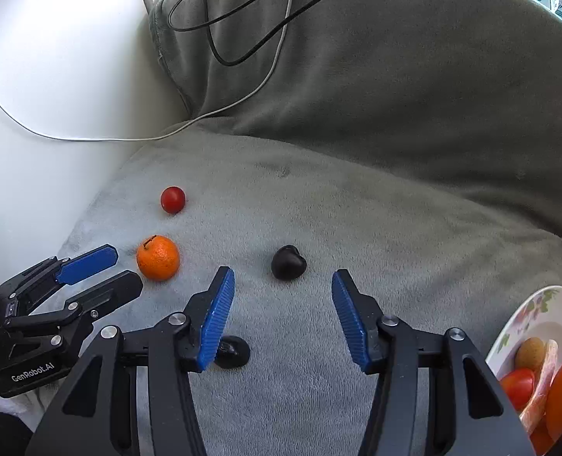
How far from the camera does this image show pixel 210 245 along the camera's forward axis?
189 mm

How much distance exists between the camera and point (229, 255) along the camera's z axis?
7.16 inches

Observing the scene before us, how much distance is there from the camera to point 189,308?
85 millimetres

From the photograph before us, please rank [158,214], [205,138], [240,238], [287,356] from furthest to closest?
[205,138], [158,214], [240,238], [287,356]

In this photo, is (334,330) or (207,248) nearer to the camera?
(334,330)

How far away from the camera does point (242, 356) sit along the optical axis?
130 mm

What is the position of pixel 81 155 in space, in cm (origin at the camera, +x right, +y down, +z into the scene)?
(-26.1, -9.0, 22.0)

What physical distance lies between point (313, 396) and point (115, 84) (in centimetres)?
39.0

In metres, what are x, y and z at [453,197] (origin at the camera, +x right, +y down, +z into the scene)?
(0.155, -0.025, 0.173)

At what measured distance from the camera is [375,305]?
8.6 centimetres

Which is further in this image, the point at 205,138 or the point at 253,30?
the point at 205,138

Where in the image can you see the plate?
(542,310)

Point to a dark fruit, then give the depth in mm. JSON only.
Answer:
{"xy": [287, 262], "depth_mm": 155}

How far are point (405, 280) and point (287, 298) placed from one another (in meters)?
0.083

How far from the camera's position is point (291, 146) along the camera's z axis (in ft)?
0.775

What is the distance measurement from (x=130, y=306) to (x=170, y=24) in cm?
31.4

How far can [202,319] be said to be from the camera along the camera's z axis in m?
0.079

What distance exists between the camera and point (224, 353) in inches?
4.98

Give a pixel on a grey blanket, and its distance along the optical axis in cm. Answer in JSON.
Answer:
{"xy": [318, 209], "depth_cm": 19.0}

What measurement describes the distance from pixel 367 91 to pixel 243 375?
24.0cm
